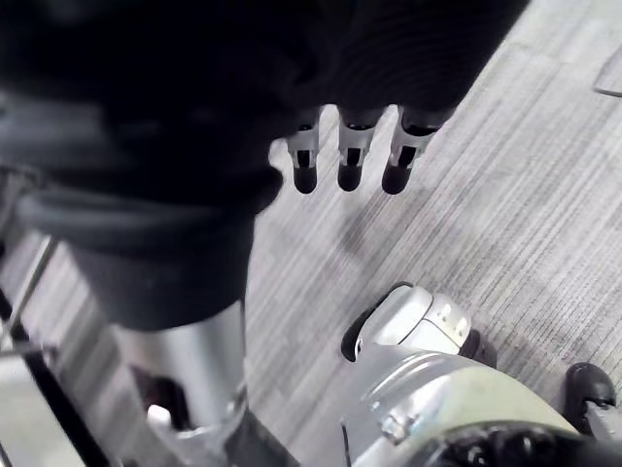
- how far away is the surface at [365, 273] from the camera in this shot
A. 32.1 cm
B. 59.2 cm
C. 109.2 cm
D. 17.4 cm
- B.
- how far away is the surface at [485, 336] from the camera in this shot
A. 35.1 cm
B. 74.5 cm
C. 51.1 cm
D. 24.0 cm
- C.
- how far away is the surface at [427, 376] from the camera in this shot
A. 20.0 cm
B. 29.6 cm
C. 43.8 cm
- A.
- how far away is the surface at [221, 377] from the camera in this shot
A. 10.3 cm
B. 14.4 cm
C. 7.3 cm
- C.
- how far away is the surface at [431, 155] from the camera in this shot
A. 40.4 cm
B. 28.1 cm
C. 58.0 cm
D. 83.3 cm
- C.
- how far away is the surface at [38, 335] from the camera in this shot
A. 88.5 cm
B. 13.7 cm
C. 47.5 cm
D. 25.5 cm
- A.
